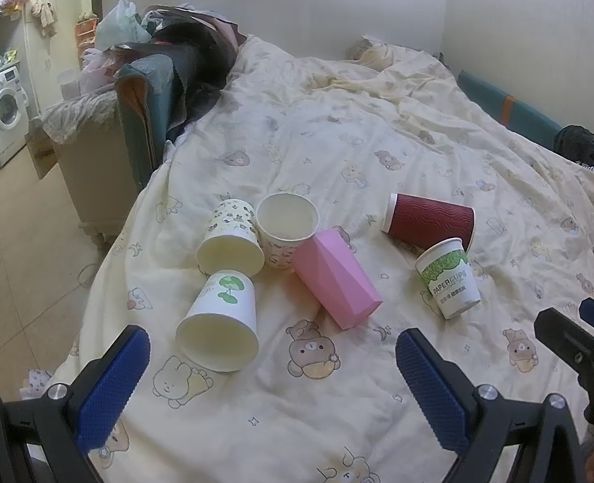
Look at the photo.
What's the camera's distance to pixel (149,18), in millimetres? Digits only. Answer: 885
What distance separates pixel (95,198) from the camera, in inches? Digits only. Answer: 30.8
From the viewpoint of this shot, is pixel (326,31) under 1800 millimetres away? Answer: Yes
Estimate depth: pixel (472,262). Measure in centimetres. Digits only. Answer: 40.6
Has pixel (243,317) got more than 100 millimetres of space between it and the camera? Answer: Yes
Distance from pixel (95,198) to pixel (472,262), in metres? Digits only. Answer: 1.022
